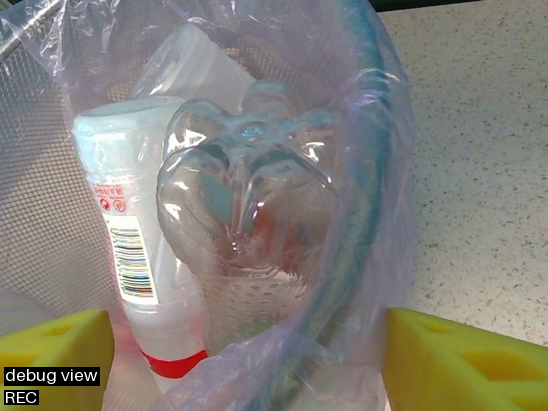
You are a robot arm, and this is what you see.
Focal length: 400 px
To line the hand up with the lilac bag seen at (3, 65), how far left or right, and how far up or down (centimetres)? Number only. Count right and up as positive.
(-14.5, +3.0)
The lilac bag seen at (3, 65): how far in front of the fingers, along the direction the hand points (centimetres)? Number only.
17.7
